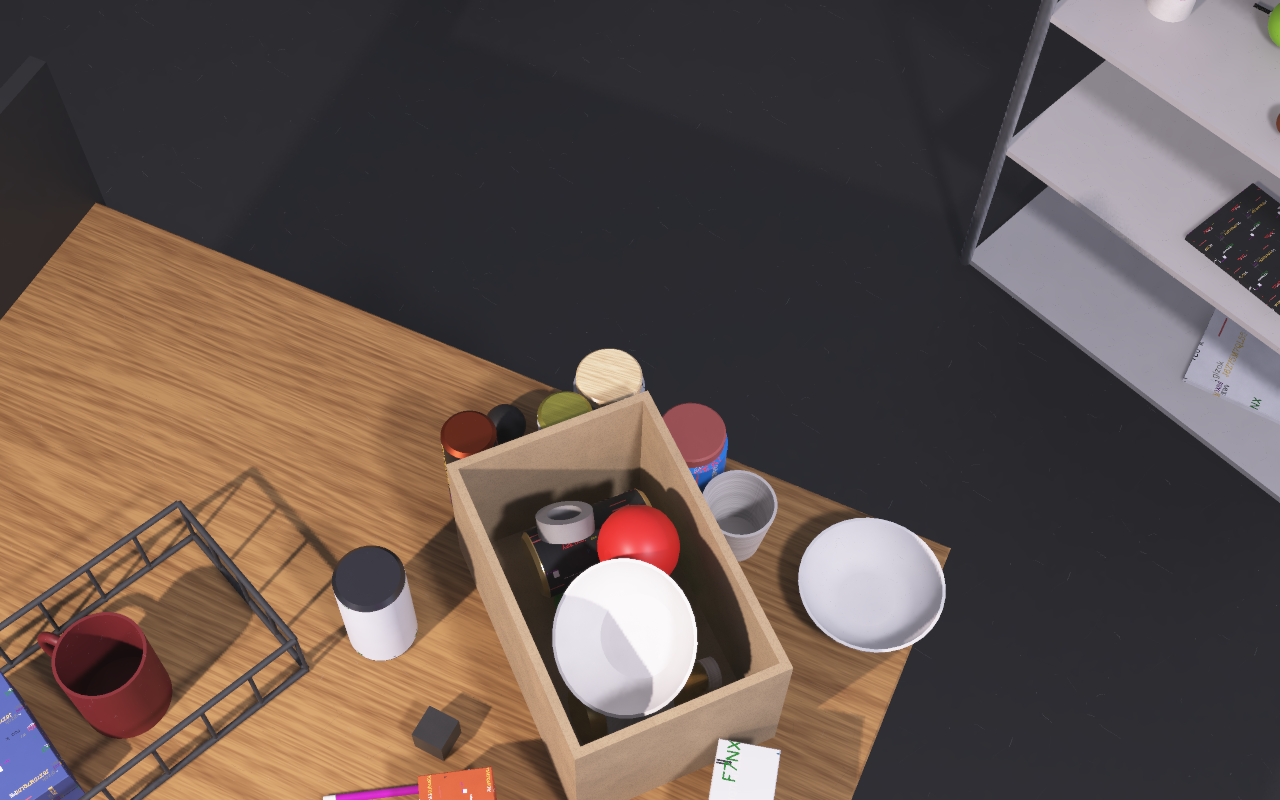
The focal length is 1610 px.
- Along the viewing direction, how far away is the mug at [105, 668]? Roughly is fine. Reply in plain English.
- 152 centimetres, roughly.
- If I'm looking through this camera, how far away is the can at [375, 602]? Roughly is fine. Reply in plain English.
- I'd say 144 centimetres.
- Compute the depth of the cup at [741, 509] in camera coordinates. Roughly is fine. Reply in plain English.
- Estimated at 161 centimetres.
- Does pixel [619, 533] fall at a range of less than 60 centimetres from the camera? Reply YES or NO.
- NO
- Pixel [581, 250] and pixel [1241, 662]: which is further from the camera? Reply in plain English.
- Pixel [581, 250] is further.
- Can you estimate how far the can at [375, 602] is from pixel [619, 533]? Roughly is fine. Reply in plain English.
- I get 23 centimetres.
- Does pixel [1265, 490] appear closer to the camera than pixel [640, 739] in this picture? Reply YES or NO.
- NO
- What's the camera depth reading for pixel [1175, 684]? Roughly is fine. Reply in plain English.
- Roughly 225 centimetres from the viewpoint.
